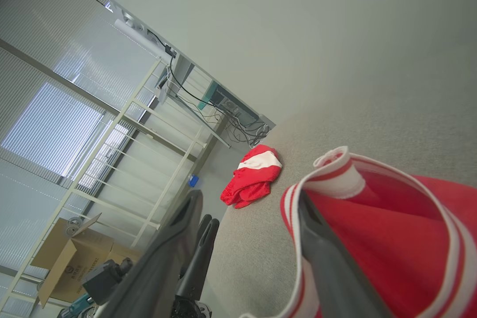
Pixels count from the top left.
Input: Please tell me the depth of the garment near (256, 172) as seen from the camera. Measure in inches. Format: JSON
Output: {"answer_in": 18.8}
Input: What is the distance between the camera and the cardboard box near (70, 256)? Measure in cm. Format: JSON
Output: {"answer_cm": 167.4}
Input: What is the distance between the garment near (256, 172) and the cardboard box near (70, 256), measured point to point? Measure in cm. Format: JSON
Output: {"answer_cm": 198.1}
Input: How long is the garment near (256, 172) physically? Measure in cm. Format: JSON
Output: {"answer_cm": 16.9}
